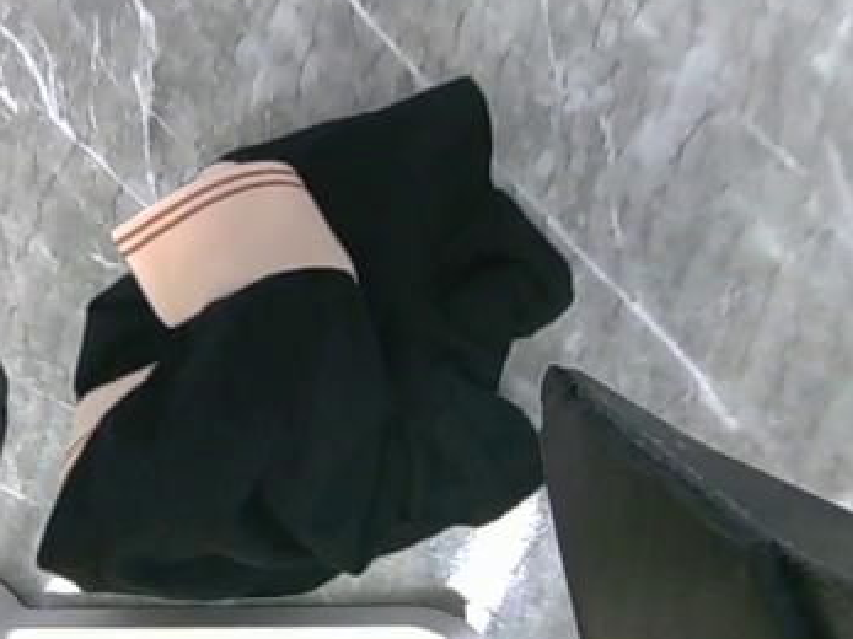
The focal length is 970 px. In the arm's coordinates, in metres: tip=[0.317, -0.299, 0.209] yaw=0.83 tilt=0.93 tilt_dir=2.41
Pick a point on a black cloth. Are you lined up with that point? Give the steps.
Black cloth: at (320, 421)
Going straight down, the gripper lands at: (297, 355)
Gap right in the picture ≈ 0.007 m
Gap up in the picture ≈ -0.019 m
Picture right, in the arm's axes = (cos(yaw), sin(yaw)) = (cos(0.83), sin(0.83)) = (0.675, 0.738)
Picture up, in the arm's axes = (-sin(yaw), cos(yaw)) = (-0.738, 0.675)
Move = gap right × picture right + gap up × picture up = 0.007 × (0.675, 0.738) + (-0.019) × (-0.738, 0.675) = (0.019, -0.008) m
Goal = tip + move = (0.317, -0.299) + (0.019, -0.008) = (0.336, -0.307) m
Length of the move = √(0.019² + (-0.008)²) = 0.021 m
Lined up (within 0.02 m)? 0.021 ≥ 0.02, so no
